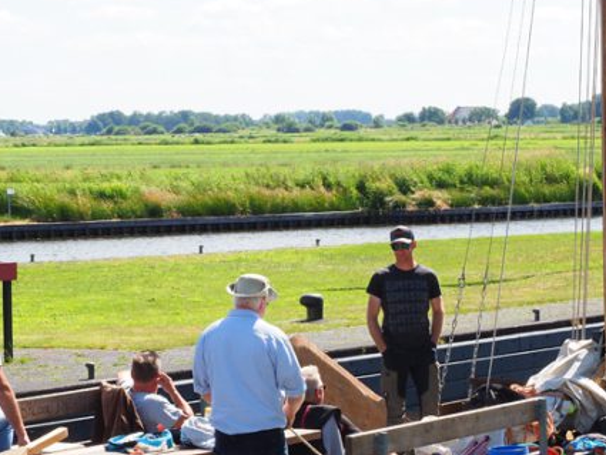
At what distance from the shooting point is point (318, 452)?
1092cm

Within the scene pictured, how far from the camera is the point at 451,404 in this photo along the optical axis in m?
15.7

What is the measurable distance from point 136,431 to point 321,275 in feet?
73.8

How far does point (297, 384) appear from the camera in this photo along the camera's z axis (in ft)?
32.7

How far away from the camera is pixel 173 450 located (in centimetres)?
1083

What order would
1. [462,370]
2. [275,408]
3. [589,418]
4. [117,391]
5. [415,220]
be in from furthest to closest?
1. [415,220]
2. [462,370]
3. [589,418]
4. [117,391]
5. [275,408]

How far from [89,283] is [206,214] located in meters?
35.7

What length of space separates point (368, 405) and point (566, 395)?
170 cm

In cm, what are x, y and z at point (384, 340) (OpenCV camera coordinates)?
(64, 89, 1442)

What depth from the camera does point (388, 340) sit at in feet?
47.2

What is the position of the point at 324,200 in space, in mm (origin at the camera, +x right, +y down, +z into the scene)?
(852, -1079, 72974)

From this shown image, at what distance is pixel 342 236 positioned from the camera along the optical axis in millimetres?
57242

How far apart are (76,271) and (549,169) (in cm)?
4400

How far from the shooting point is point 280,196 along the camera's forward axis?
7208 centimetres

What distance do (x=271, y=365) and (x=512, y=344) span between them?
1380 centimetres

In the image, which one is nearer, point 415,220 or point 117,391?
point 117,391

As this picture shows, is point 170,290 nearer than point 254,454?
No

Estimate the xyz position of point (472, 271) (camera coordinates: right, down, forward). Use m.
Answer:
(3.38, 0.88, 36.45)

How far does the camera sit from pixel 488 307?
89.2 feet

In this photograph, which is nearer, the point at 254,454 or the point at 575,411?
the point at 254,454

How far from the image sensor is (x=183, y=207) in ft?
224

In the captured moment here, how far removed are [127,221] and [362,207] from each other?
12.8 metres

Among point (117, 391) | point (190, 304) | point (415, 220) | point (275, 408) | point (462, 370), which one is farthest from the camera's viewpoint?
point (415, 220)
